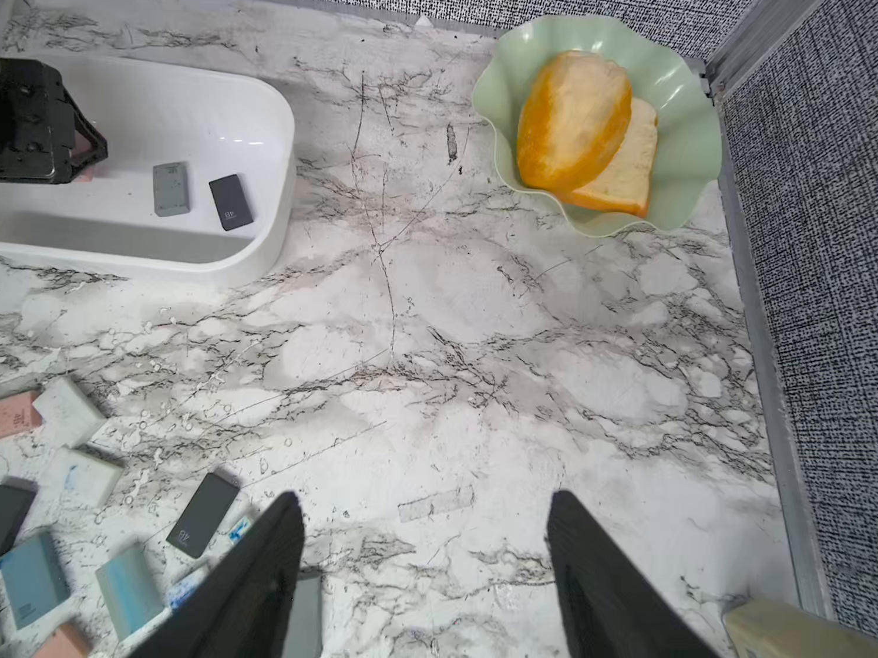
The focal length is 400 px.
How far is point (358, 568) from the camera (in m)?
0.282
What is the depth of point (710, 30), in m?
0.430
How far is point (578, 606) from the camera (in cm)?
8.0
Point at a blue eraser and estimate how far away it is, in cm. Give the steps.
Location: (30, 566)
Opposite edges: (20, 544), (44, 613)
Span in the image = sqrt((44 - 20)^2 + (613 - 544)^2) = 73 px
Actual span ≈ 4.4 cm
Distance = focal length * actual span / span in the image = 400 * 4.4 / 73 = 24.1 cm
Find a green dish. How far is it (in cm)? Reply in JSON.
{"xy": [688, 152], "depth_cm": 36.9}
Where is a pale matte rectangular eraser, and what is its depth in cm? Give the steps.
Location: (66, 410)
Opposite edges: (44, 388), (89, 438)
Span in the image = sqrt((89 - 44)^2 + (438 - 388)^2) = 67 px
Actual span ≈ 5.0 cm
Distance = focal length * actual span / span in the image = 400 * 5.0 / 67 = 29.9 cm
